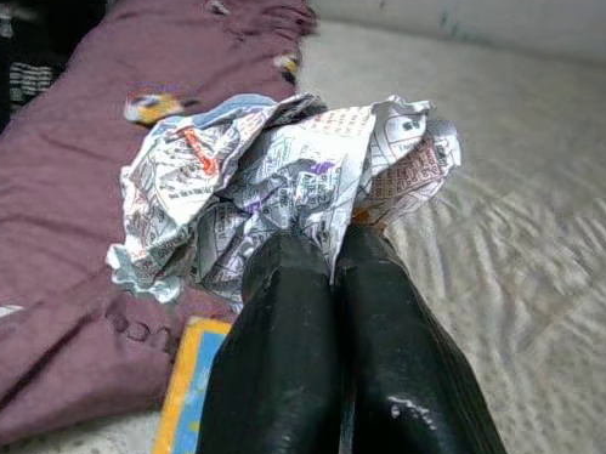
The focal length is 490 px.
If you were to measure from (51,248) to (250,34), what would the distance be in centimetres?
72.6

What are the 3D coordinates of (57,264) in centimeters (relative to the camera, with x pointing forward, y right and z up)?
(52.4, -26.5, -4.0)

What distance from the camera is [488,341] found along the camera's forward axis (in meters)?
0.575

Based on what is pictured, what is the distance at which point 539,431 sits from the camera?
1.633 feet

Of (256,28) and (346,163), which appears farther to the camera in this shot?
(256,28)

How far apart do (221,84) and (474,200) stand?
1.605ft

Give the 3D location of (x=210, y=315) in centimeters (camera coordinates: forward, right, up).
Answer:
(49.7, -9.3, -8.9)

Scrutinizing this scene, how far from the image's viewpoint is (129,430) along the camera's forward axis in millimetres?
419

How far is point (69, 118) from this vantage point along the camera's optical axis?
76.7cm

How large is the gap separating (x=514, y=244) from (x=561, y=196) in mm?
195

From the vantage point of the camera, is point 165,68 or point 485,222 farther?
point 165,68

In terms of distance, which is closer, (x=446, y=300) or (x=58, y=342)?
(x=58, y=342)

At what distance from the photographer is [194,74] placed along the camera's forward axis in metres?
0.917

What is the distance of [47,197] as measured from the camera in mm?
608

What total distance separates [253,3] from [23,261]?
885 millimetres

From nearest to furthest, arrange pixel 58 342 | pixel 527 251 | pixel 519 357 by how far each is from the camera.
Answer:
1. pixel 58 342
2. pixel 519 357
3. pixel 527 251

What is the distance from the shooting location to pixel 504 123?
102.9 centimetres

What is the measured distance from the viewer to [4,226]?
558 millimetres

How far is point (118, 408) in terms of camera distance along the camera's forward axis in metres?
0.414

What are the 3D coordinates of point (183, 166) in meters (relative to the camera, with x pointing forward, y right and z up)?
(0.115, -0.028, 0.014)

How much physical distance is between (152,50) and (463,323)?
0.767m

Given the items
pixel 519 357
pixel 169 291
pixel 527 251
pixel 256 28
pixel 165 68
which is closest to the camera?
pixel 169 291

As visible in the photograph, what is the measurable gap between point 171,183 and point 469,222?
0.688 meters
